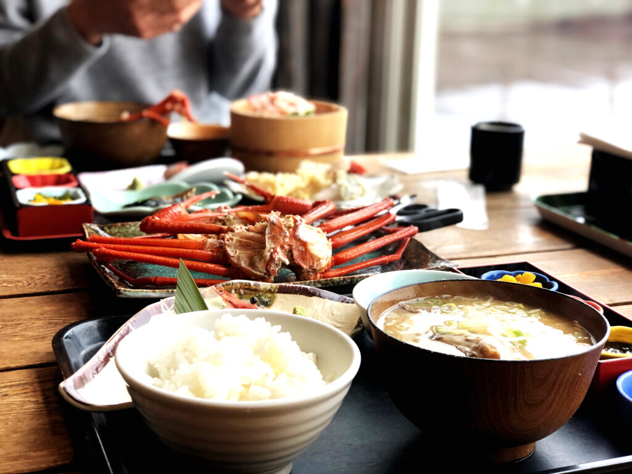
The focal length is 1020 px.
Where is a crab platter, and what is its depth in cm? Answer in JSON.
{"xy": [256, 244], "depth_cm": 82.1}
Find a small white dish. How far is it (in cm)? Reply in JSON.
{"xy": [392, 283], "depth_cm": 79.1}
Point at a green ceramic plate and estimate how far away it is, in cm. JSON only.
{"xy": [286, 274], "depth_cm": 87.3}
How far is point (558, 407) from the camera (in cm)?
61.5
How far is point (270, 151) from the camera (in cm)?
123.6
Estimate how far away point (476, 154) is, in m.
1.26
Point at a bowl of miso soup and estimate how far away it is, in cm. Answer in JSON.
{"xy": [485, 361], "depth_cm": 60.0}
